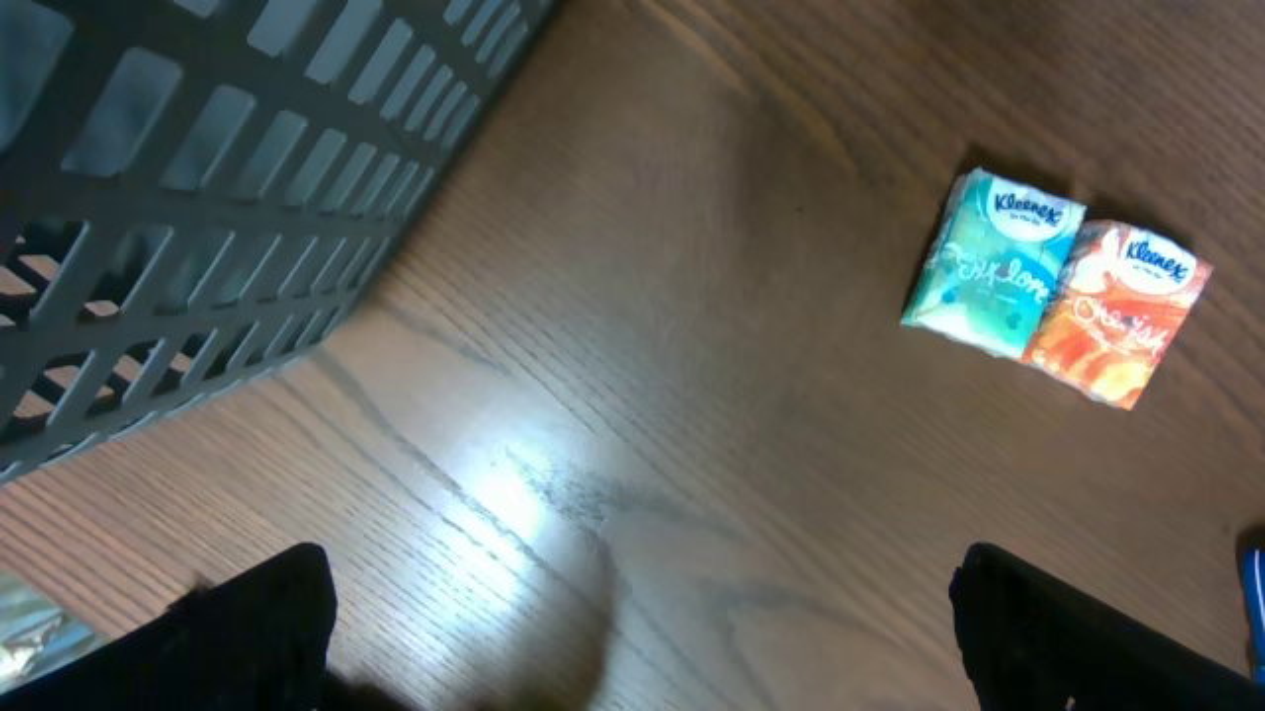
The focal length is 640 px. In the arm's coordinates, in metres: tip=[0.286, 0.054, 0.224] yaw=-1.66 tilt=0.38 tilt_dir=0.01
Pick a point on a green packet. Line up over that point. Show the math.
Green packet: at (985, 289)
Where the gripper would land: (652, 387)
Offset right in the image ≈ 0.148 m
Offset up in the image ≈ 0.050 m
Image right, in the arm's axes = (cos(yaw), sin(yaw)) = (cos(-1.66), sin(-1.66)) = (-0.089, -0.996)
Image up, in the arm's axes = (-sin(yaw), cos(yaw)) = (0.996, -0.089)
Move = offset right * image right + offset up * image up = 0.148 * (-0.089, -0.996) + 0.050 * (0.996, -0.089) = (0.037, -0.152) m
Target = tip + move = (0.286, 0.054) + (0.037, -0.152) = (0.323, -0.098) m
Length of the move = sqrt(0.037^2 + (-0.152)^2) = 0.156 m
Lined up to begin with (within 0.02 m)? 0.156 >= 0.02, so no
